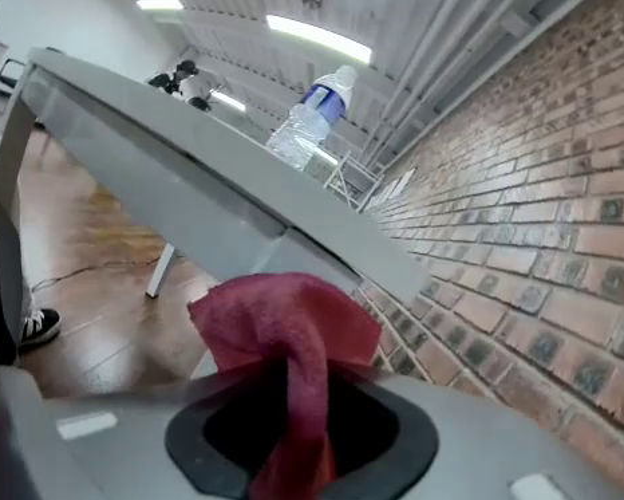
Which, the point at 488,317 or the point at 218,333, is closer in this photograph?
the point at 218,333

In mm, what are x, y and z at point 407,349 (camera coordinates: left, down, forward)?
(-201, 205, 374)

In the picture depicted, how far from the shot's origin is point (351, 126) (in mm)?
3510

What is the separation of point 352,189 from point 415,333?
306.5 centimetres

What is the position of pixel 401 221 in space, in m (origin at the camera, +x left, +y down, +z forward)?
(-0.420, -0.135, 0.916)

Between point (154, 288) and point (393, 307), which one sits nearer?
point (393, 307)

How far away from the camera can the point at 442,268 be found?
1.439ft

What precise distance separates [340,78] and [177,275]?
131.6 cm

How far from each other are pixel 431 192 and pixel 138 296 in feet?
4.57

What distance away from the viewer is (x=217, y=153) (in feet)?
0.31

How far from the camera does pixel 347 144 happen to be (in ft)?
12.21

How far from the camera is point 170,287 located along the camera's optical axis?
0.99 meters

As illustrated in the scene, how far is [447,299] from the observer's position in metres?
0.36

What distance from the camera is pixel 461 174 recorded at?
60.4cm

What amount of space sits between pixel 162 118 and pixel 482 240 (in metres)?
0.53

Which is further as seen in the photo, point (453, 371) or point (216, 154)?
point (453, 371)

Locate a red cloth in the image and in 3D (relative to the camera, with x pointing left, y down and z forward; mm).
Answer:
(289, 341), at (9, 39, 82)

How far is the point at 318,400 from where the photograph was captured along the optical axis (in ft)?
0.27
